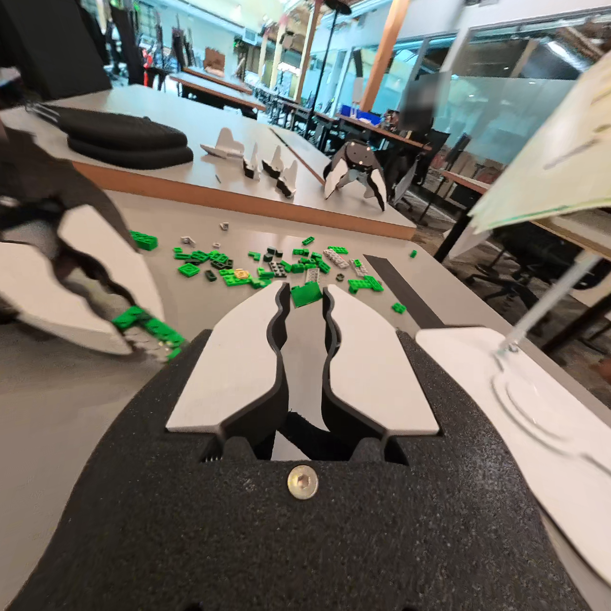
I need to know which of pixel x=5, y=52 and pixel x=496, y=269 is farther from the camera.
Pixel x=496, y=269
I want the one farther from the camera, pixel x=381, y=68 or pixel x=103, y=212.
Pixel x=381, y=68
What's the distance from my viewpoint to pixel x=499, y=23 (cm)?
361.3cm
What is the direct line distance between pixel x=496, y=269 and pixel x=397, y=506 (cm)?
352.1cm
